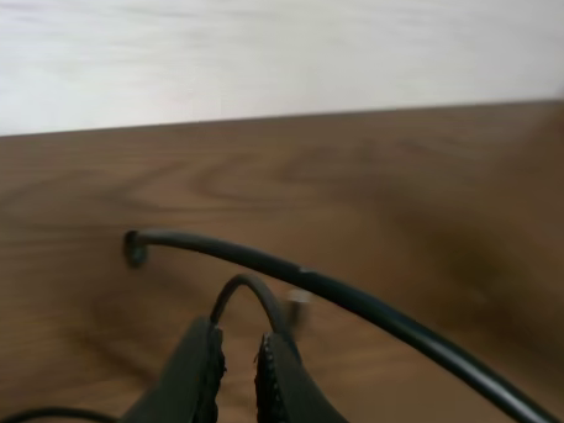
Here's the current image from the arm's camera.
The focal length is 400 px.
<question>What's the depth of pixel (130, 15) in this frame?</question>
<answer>36.1 centimetres, roughly.</answer>
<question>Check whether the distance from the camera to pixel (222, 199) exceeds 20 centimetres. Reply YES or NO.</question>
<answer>YES</answer>
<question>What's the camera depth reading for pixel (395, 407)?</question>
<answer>Estimated at 35.5 centimetres.</answer>
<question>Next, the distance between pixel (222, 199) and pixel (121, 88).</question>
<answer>Estimated: 16.3 centimetres.</answer>
